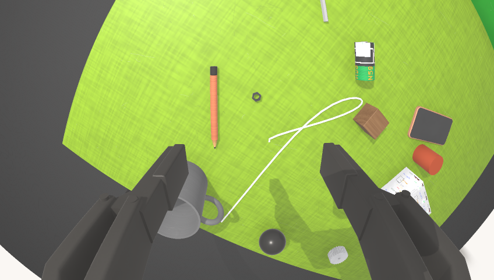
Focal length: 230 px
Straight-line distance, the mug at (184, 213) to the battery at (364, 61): 39.6 cm.
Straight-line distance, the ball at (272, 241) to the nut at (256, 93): 28.1 cm.
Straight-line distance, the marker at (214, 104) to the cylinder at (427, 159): 43.0 cm.
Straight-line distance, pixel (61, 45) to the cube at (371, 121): 173.6 cm.
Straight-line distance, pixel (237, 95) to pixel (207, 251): 179.3 cm.
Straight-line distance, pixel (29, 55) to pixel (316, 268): 213.8 cm.
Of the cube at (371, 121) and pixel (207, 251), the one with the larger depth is pixel (207, 251).
